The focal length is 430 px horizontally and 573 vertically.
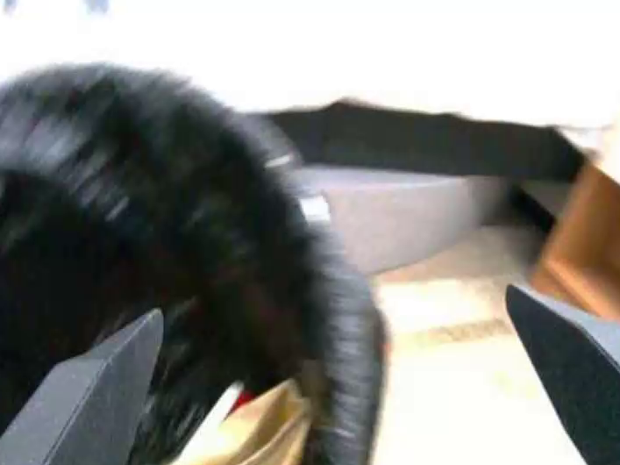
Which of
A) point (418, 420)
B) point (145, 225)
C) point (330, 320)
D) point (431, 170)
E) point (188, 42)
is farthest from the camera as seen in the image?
point (431, 170)

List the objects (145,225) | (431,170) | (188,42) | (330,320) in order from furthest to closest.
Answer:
(431,170)
(188,42)
(145,225)
(330,320)

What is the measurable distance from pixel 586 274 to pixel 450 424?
0.666 m

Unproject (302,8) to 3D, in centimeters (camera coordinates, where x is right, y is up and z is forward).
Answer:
(-0.9, 21.9, 57.7)

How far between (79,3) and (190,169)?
1.033 feet

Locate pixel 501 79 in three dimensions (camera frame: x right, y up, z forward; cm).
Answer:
(34.0, 20.4, 78.7)

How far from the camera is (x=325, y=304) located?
0.231 metres

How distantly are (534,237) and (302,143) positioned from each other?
98.1cm

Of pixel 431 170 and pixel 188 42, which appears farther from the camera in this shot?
pixel 431 170

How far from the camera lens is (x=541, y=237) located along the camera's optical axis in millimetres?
1416

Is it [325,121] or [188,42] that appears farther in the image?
[325,121]

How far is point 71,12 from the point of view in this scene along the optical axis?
0.475 metres

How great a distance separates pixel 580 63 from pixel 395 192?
39.3 cm

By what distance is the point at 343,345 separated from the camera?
22.6 centimetres

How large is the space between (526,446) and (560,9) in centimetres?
58.7

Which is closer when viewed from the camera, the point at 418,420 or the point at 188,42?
the point at 188,42

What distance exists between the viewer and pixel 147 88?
25.0cm

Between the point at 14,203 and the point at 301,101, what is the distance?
479mm

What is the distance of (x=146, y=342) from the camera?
0.387ft

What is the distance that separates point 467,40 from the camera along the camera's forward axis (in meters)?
0.719

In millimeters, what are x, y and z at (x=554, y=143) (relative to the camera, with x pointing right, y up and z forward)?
(572, 155, 1029)

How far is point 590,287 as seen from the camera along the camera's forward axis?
110.5 centimetres

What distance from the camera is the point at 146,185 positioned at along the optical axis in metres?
0.273
